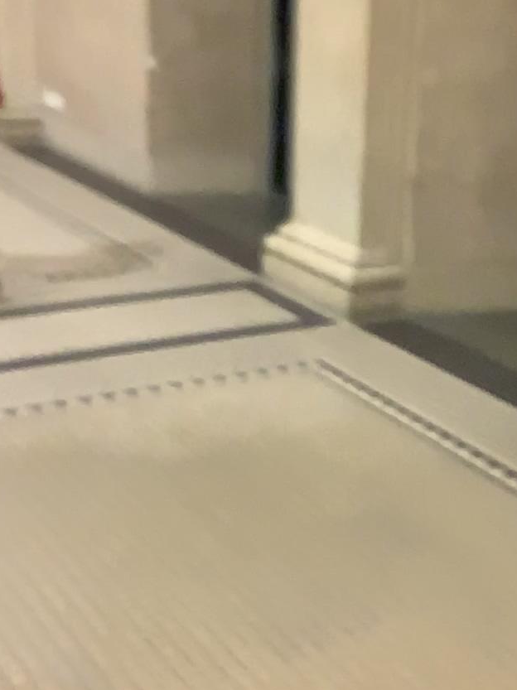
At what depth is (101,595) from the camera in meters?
3.08

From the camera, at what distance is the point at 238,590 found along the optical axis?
3111mm

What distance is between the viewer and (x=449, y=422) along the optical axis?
13.5 ft

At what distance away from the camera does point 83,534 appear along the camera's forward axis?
133 inches

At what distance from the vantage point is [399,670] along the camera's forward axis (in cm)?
278

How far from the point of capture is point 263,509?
354 cm

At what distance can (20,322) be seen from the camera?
4.87 m
